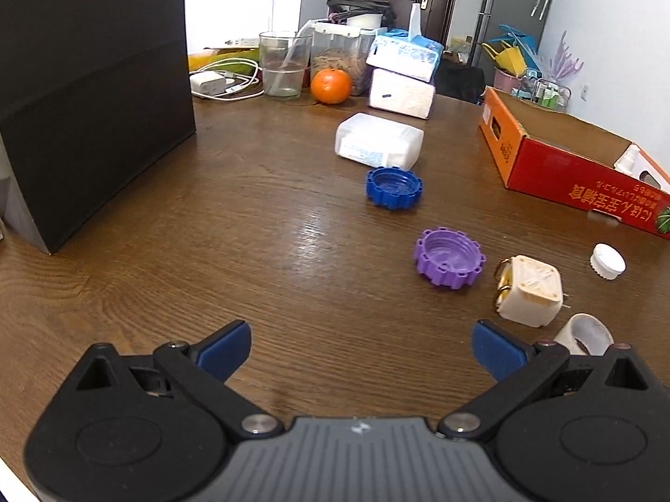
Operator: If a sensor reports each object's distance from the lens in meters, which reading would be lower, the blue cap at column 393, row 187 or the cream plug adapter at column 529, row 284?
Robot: the cream plug adapter
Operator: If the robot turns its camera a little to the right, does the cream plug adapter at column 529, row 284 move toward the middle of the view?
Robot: yes
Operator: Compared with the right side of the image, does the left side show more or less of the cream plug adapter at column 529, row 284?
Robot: less
